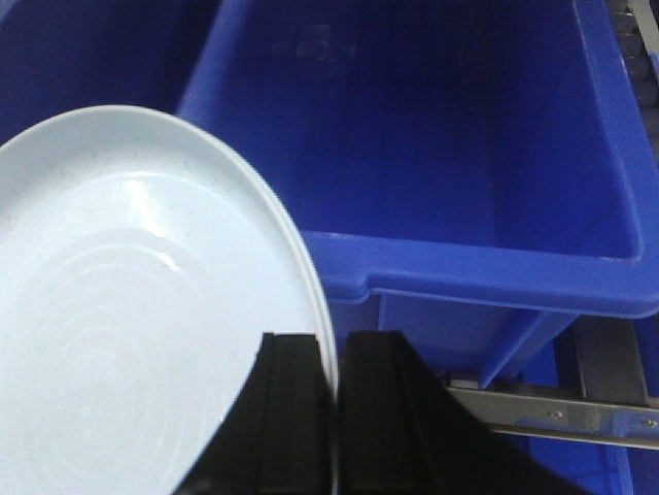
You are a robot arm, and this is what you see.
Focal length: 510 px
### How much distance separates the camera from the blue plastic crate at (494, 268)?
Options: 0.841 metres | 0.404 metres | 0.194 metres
0.194 metres

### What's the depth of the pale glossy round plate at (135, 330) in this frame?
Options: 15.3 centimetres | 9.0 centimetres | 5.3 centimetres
15.3 centimetres

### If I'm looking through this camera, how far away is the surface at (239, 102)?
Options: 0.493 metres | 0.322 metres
0.493 metres

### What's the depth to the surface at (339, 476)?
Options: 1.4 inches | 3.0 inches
3.0 inches

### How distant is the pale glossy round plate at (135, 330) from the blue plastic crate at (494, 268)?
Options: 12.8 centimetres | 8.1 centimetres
12.8 centimetres

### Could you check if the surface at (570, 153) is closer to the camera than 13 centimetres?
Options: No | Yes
No

